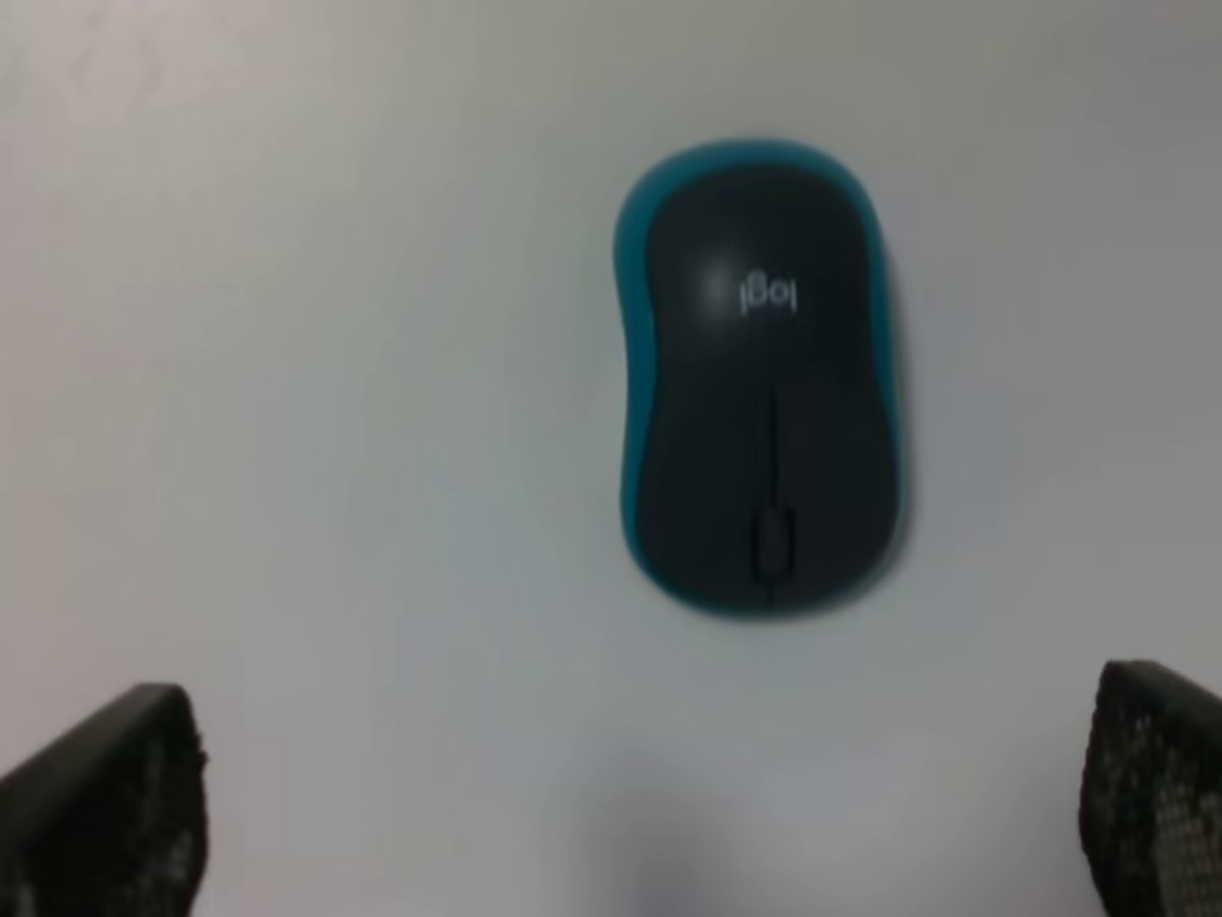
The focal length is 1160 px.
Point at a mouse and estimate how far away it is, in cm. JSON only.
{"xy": [760, 373], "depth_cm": 21.4}
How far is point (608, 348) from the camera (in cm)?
25.9
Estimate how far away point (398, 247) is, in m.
0.255
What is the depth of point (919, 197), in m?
0.261
